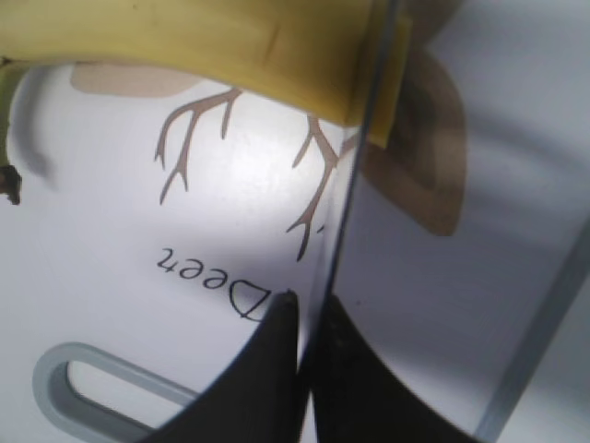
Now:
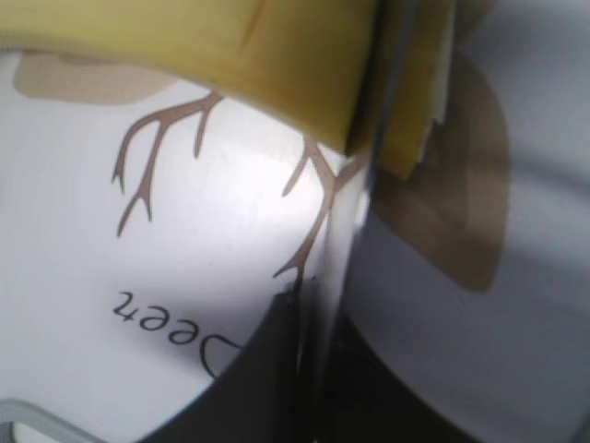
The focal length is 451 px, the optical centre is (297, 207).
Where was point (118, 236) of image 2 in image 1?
[160, 203]
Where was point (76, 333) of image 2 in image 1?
[126, 284]
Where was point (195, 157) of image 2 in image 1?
[223, 138]
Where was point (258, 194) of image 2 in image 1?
[273, 166]
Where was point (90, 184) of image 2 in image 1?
[137, 162]
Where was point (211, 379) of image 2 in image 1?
[238, 315]
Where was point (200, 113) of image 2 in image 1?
[225, 104]
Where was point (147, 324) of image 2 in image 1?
[185, 274]
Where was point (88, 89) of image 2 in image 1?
[133, 86]
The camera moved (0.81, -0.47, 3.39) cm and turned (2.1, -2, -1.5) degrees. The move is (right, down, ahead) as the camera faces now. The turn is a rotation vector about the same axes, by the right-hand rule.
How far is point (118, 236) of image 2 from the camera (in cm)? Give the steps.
Same point in image 1: (160, 203)
Lens distortion: small
Without the rotation = (160, 203) rotated by (-2.1, 2, 1.5) degrees = (177, 216)
Shift in x = 177 − 118 = 59 px
Pixels from centre = 177 − 297 = -120 px
Depth = (focal length × move right − pixels from centre × move ahead) / shift = (451 × 0.81 − (-120) × 3.39) / 59 = (365.31 − (-406.8)) / 59 = 772.11 / 59 = 13.1 cm
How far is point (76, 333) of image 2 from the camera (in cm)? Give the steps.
Same point in image 1: (126, 284)
Lens distortion: small
Without the rotation = (126, 284) rotated by (-2.1, 2, 1.5) degrees = (141, 296)
Shift in x = 141 − 76 = 65 px
Pixels from centre = 141 − 297 = -156 px
Depth = (focal length × move right − pixels from centre × move ahead) / shift = (451 × 0.81 − (-156) × 3.39) / 65 = (365.31 − (-528.84)) / 65 = 894.15 / 65 = 13.8 cm
